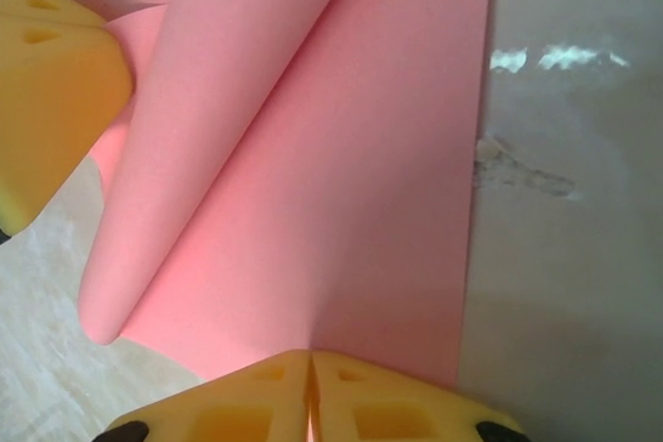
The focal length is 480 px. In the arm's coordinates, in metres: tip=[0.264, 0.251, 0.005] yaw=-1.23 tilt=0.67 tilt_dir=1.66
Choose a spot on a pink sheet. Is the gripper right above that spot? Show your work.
Pink sheet: at (317, 233)
Where the gripper would land: (316, 371)
Gap right in the image ≈ 0.002 m
Gap up in the image ≈ 0.030 m
Image right, in the arm's axes = (cos(yaw), sin(yaw)) = (cos(-1.23), sin(-1.23)) = (0.334, -0.942)
Image up, in the arm's axes = (-sin(yaw), cos(yaw)) = (0.942, 0.334)
Move = gap right × image right + gap up × image up = 0.002 × (0.334, -0.942) + 0.030 × (0.942, 0.334) = (0.029, 0.008) m
New position = tip + move = (0.264, 0.251) + (0.029, 0.008) = (0.293, 0.259) m
Length of the move = √(0.029² + 0.008²) = 0.030 m
Lined up (within 0.02 m)? 0.030 ≥ 0.02, so no
